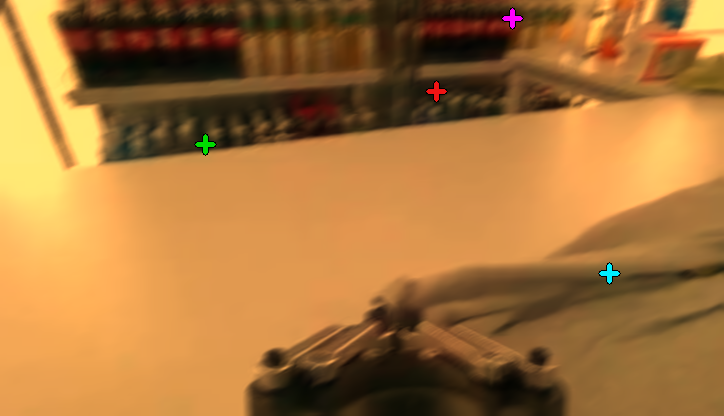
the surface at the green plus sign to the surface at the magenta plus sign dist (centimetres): 114
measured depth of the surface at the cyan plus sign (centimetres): 28
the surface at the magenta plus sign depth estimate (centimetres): 141
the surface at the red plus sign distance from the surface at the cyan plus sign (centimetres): 140
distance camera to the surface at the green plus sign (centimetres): 125
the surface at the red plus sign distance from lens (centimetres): 158
